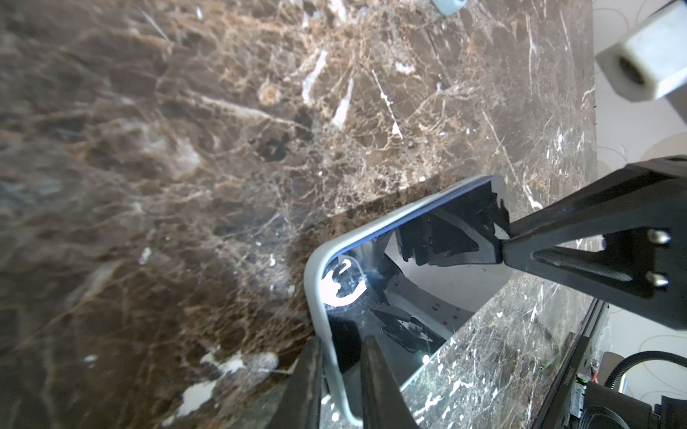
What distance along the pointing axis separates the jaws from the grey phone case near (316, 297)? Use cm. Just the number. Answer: 0.5
